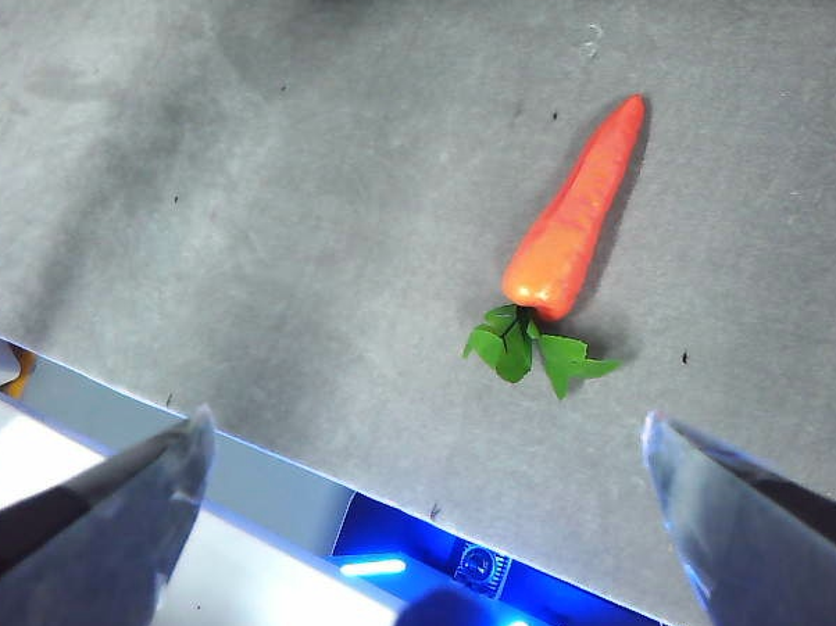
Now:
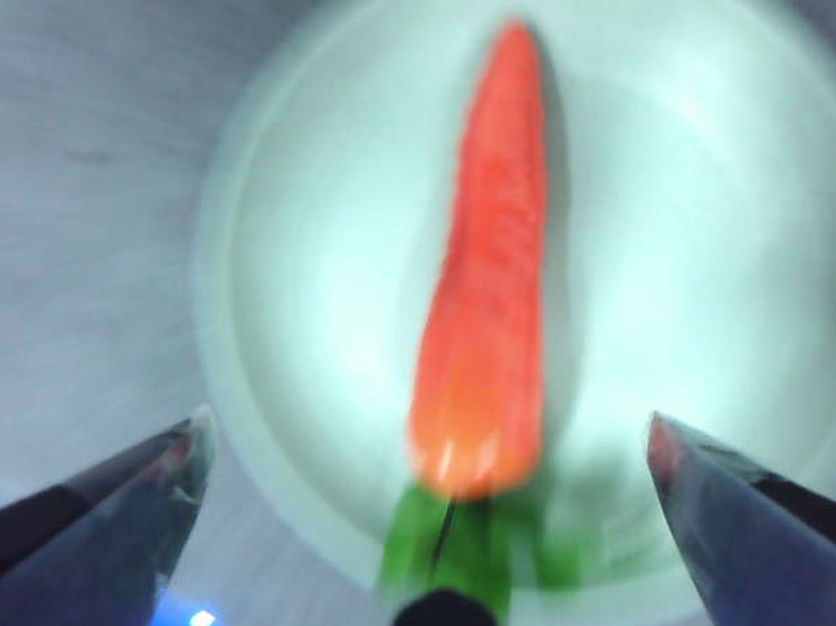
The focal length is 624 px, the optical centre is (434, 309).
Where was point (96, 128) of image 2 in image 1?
[174, 186]
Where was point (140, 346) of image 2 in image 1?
[194, 283]
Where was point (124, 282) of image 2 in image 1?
[186, 254]
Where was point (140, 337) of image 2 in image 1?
[194, 279]
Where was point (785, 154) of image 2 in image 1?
[460, 115]
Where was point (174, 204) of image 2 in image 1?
[209, 210]
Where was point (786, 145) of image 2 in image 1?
[460, 111]
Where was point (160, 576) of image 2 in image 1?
on the gripper
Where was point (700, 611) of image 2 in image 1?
on the gripper
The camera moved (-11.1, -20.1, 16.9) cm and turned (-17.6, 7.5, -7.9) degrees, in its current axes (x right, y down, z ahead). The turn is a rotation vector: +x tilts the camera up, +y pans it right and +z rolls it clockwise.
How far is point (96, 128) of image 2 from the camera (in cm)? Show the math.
Same point in image 1: (174, 186)
Lens distortion: small
With the camera's turn undone = (174, 186) rotated by (17.6, -7.5, 7.9) degrees = (67, -102)
Disparity in y = -102 - 128 = -230 px
Pixels from centre = -102 - 309 = -411 px
Depth = (focal length * move down - pixels from centre * move ahead) / disparity = (624 * (-20.1) - (-411) * 16.9) / (-230) = (-12542.4 - (-6945.9)) / (-230) = -5596.5 / (-230) = 24.3 cm
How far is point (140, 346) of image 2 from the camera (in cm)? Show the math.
Same point in image 1: (194, 283)
Lens distortion: small
With the camera's turn undone = (194, 283) rotated by (17.6, -7.5, 7.9) degrees = (93, 29)
Disparity in y = 29 - 346 = -317 px
Pixels from centre = 29 - 309 = -280 px
Depth = (focal length * move down - pixels from centre * move ahead) / disparity = (624 * (-20.1) - (-280) * 16.9) / (-317) = (-12542.4 - (-4732)) / (-317) = -7810.4 / (-317) = 24.6 cm
